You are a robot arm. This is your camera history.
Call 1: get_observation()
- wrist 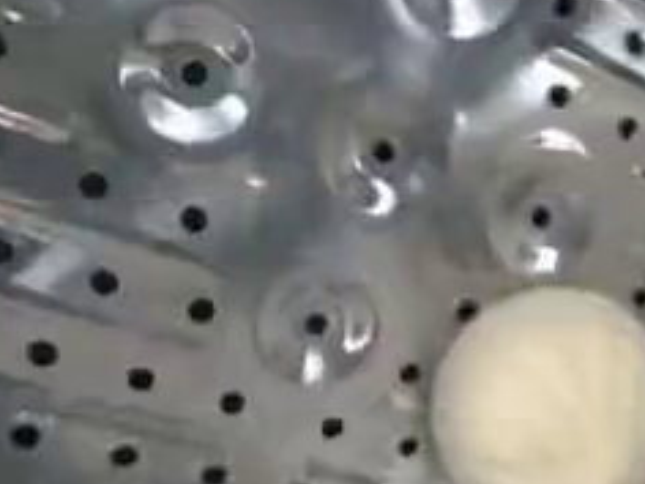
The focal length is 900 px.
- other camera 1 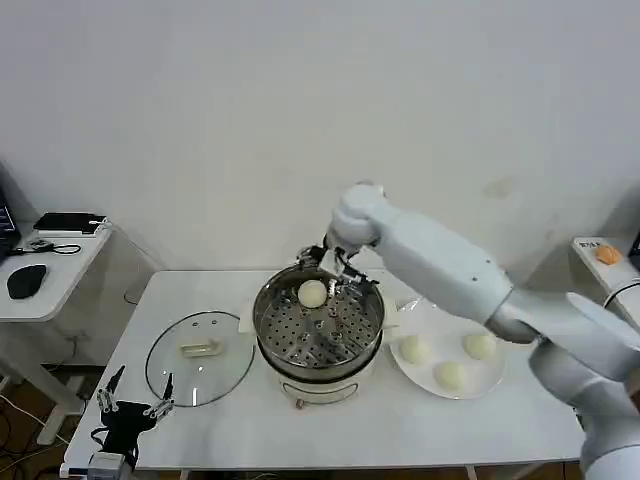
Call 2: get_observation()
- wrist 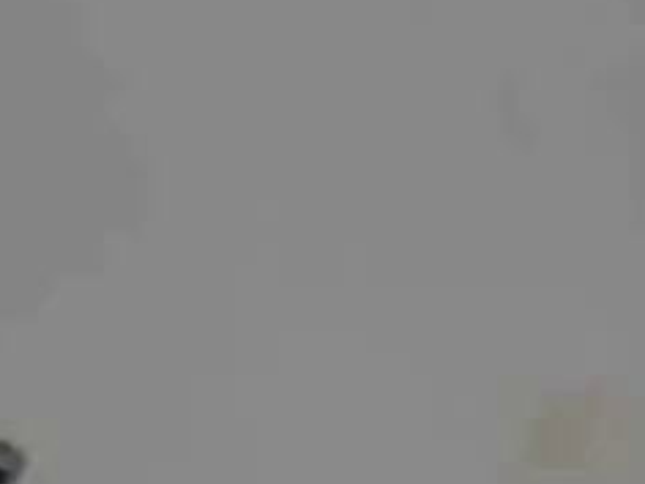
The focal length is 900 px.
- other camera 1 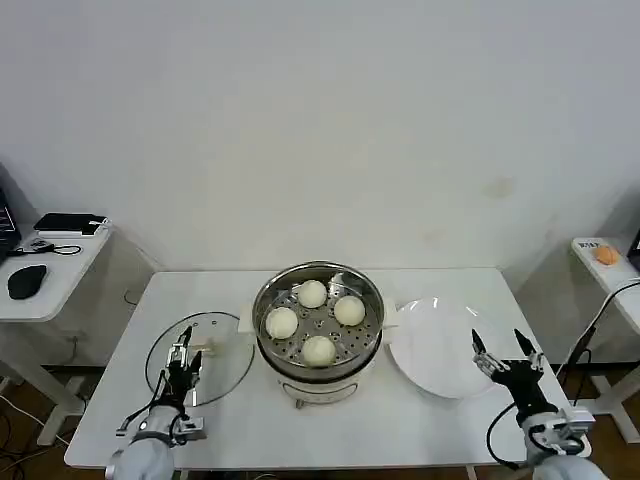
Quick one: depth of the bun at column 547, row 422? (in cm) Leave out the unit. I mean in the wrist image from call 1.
23.0
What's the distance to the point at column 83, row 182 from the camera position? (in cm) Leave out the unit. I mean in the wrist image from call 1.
24.0
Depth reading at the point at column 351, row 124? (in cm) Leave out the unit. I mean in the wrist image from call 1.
24.4
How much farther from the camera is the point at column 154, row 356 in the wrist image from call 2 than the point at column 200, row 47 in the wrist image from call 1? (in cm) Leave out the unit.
44.1
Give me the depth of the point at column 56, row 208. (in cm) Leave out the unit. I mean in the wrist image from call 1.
24.1
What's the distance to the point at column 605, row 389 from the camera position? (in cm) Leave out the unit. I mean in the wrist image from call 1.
23.0
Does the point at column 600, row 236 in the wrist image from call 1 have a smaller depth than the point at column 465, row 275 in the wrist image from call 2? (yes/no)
yes
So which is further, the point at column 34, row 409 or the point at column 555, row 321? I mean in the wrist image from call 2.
point at column 34, row 409
